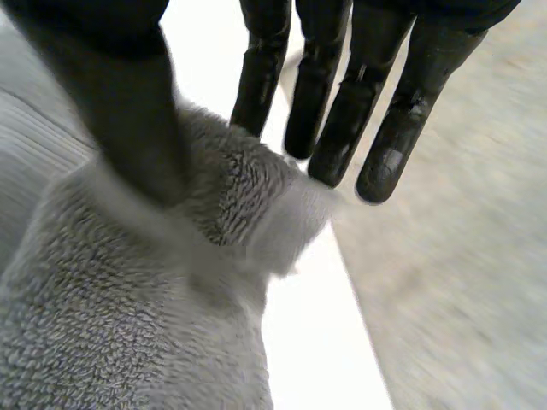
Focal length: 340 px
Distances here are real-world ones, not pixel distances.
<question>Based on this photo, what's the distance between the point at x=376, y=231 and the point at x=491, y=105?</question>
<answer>28.8 centimeters</answer>
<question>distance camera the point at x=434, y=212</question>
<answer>56.7 centimeters</answer>
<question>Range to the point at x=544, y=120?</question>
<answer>51.6 centimeters</answer>
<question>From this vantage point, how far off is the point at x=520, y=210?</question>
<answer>50.1 centimeters</answer>
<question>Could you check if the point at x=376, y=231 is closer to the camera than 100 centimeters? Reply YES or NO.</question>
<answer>YES</answer>
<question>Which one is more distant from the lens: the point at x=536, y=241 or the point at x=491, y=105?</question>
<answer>the point at x=491, y=105</answer>
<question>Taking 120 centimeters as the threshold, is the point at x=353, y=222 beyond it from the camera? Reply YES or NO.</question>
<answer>NO</answer>
